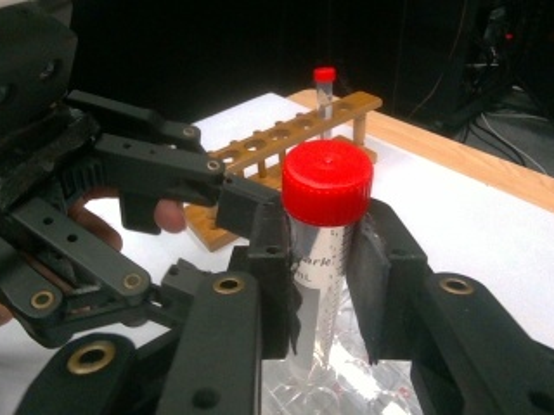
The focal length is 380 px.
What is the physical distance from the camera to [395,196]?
0.42 meters

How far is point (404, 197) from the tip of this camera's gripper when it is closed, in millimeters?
333

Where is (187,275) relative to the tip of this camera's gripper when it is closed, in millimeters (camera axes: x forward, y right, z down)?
(4, -38, 15)

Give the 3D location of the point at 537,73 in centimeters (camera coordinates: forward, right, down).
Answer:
(164.4, 116.3, -59.9)

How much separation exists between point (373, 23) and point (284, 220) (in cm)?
165.8

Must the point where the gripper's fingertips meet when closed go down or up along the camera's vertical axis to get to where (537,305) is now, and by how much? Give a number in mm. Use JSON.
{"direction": "down", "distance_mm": 73}

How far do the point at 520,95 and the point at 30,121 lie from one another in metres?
2.31

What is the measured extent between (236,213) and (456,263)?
0.856 feet

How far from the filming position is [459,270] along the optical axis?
333mm

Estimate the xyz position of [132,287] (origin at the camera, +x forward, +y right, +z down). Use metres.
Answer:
(0.110, -0.042, 0.023)

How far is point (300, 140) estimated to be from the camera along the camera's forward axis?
0.38 meters

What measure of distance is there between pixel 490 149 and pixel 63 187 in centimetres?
177.3

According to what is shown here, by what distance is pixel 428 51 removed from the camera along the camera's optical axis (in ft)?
4.66

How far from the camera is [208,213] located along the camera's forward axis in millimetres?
376

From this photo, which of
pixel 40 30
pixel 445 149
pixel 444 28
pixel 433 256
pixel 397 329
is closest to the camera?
pixel 397 329

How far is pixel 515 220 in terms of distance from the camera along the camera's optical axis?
0.38 meters

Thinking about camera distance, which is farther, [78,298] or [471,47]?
[471,47]

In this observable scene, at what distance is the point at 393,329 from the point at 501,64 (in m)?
2.03

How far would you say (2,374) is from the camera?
0.29 meters

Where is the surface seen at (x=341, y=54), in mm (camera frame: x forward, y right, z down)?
(1680, 293, -688)

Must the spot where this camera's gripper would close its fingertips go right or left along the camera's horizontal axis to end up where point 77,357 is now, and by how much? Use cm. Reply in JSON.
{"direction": "left", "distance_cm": 4.1}

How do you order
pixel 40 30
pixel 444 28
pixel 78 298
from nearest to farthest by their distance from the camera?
pixel 78 298
pixel 40 30
pixel 444 28

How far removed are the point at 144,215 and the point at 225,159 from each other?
7.44 inches

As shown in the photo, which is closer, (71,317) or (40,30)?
(71,317)

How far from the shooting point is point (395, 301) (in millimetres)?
71

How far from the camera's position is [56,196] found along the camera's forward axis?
141 mm
